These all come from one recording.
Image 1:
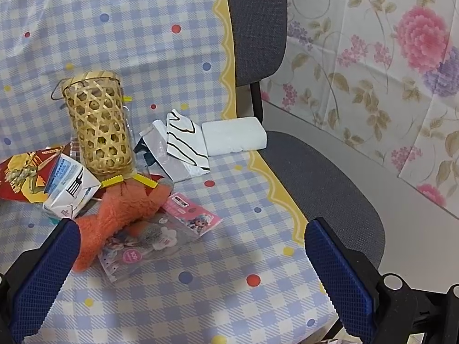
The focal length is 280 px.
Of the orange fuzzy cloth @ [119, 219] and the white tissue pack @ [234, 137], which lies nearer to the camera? The orange fuzzy cloth
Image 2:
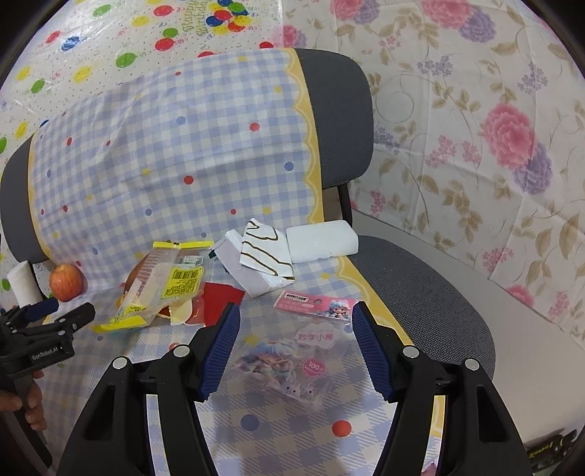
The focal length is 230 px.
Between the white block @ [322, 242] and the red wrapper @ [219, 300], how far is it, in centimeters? 16.8 centimetres
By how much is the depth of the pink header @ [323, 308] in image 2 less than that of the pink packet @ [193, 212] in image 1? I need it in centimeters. 9.2 centimetres
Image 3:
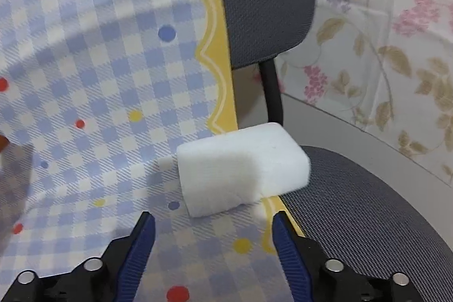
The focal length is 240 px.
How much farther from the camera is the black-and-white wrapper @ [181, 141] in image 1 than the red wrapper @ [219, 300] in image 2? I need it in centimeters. 18.9 centimetres
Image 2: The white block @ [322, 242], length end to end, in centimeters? 10.3 centimetres
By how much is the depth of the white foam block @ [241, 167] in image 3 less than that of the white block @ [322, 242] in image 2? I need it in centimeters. 13.8 centimetres
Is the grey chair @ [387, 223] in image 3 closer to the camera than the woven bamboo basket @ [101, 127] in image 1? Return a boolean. True
